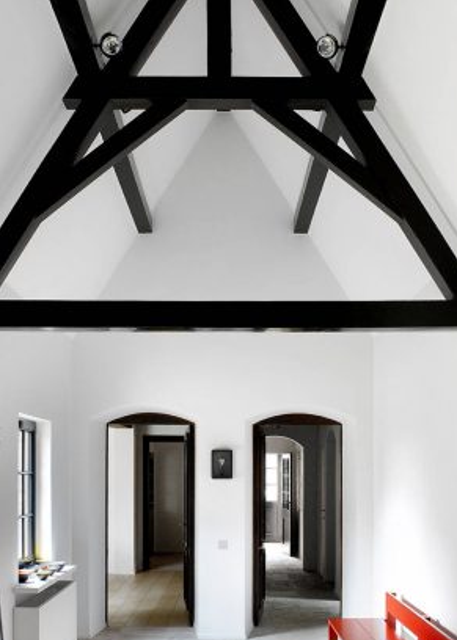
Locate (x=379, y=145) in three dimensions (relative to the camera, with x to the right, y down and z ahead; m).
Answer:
(0.89, -1.03, 5.83)

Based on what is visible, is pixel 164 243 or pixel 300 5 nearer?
pixel 300 5

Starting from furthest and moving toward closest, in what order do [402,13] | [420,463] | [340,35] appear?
1. [420,463]
2. [340,35]
3. [402,13]

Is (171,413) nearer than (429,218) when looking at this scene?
No

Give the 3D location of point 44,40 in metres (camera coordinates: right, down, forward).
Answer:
(-0.97, -1.49, 5.23)

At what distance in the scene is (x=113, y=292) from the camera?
933 cm

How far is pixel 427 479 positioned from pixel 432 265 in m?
1.93

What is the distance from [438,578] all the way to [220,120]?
4.55 metres

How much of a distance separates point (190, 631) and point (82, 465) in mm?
1947

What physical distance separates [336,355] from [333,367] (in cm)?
13

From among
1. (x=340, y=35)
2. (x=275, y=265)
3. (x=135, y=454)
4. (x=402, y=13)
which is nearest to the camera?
(x=402, y=13)

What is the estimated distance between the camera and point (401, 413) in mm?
8281

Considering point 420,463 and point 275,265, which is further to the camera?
point 275,265

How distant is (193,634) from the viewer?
30.9 feet

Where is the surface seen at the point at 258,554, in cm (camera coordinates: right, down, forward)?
(31, 242, 1009)

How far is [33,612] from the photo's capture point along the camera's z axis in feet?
23.0

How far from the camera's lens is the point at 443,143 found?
535 cm

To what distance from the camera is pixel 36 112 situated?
18.8 ft

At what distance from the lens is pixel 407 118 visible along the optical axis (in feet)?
18.3

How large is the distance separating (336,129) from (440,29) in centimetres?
146

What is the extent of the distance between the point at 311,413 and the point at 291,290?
137 cm

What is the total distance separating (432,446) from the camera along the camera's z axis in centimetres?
708

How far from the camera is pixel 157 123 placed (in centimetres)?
564
